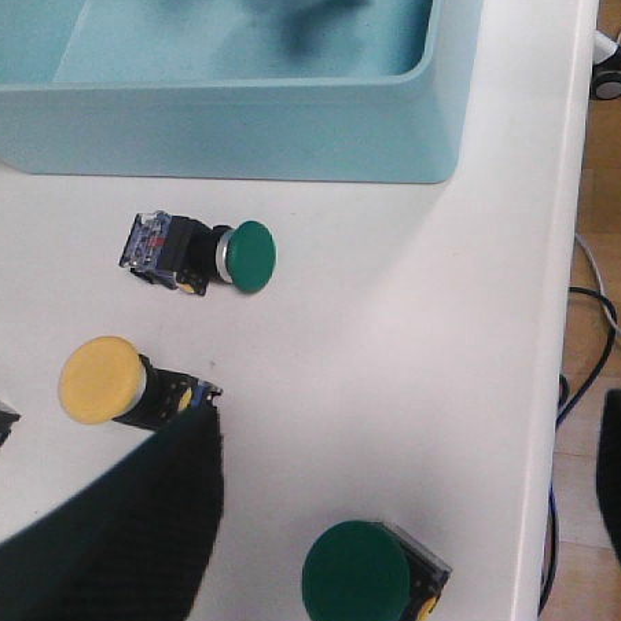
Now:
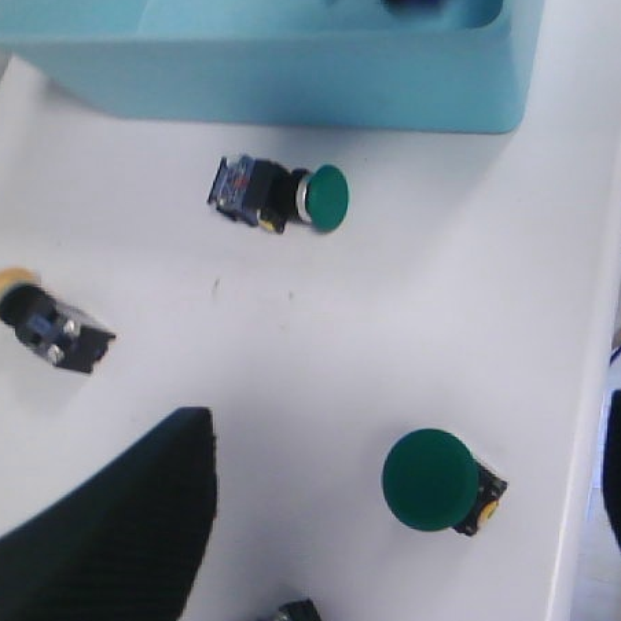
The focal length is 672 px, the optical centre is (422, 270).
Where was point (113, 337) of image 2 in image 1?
[17, 418]
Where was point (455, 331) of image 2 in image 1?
[391, 399]
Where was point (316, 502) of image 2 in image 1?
[238, 600]
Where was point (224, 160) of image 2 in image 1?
[139, 217]
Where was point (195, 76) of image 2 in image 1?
[103, 129]
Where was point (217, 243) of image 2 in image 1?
[132, 308]
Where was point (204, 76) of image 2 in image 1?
[112, 129]
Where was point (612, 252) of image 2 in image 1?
[554, 307]
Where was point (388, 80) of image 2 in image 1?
[309, 131]
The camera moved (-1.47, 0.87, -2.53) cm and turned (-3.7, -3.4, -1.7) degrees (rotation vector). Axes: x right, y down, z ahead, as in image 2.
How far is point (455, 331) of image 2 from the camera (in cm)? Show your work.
Same point in image 1: (391, 399)
Lens distortion: small
With the camera's turn undone = (391, 399) rotated by (3.7, 3.4, 1.7) degrees = (428, 354)
Parallax in x = 428 − 455 = -27 px
Pixels from centre = 428 − 422 = 6 px
Depth = (focal length × move right − pixels from centre × move ahead) / parallax = (672 × (-1.47) − 6 × (-2.53)) / (-27) = (-987.84 − (-15.18)) / (-27) = -972.66 / (-27) = 36.0 cm
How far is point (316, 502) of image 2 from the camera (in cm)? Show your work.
Same point in image 1: (238, 600)
Lens distortion: small
With the camera's turn undone = (238, 600) rotated by (3.7, 3.4, 1.7) degrees = (276, 539)
Parallax in x = 276 − 316 = -40 px
Pixels from centre = 276 − 422 = -146 px
Depth = (focal length × move right − pixels from centre × move ahead) / parallax = (672 × (-1.47) − (-146) × (-2.53)) / (-40) = (-987.84 − 369.38) / (-40) = -1357.22 / (-40) = 33.9 cm
